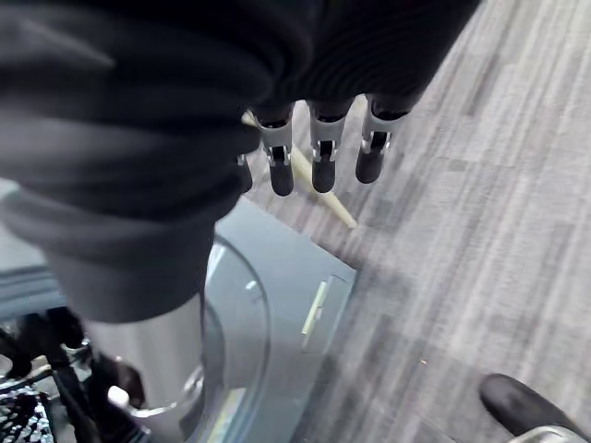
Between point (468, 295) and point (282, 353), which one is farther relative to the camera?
point (468, 295)

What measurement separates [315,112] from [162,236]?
0.110 meters

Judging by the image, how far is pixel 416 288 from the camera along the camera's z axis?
503 millimetres

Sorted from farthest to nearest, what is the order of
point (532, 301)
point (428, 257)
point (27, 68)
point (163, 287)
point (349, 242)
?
point (349, 242) → point (428, 257) → point (532, 301) → point (163, 287) → point (27, 68)

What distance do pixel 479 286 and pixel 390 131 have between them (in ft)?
1.440

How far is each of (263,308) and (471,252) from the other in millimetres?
367

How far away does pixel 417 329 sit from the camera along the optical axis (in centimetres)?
48.1

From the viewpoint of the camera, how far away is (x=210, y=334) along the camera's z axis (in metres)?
0.295

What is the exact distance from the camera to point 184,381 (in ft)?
0.271

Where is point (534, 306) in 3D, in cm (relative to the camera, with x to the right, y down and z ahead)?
(36.7, 10.4, 42.4)

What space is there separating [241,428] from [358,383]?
0.215 m

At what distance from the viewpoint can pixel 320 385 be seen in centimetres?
52.1

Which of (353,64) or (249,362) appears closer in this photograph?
(353,64)

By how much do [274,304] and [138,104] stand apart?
1.079 feet

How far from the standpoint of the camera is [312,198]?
0.685m

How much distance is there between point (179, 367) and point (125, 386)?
0.046ft

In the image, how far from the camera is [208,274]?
0.893ft

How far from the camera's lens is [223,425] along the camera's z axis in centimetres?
35.5

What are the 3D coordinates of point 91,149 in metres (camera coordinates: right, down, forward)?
(-0.029, -0.013, 0.044)

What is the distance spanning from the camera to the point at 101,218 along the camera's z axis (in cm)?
5.2

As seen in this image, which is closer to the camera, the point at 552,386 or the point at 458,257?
the point at 552,386

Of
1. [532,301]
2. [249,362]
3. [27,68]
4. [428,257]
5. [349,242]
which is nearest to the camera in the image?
[27,68]

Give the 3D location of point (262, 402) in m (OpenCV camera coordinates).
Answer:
(-0.026, 0.227, 0.395)
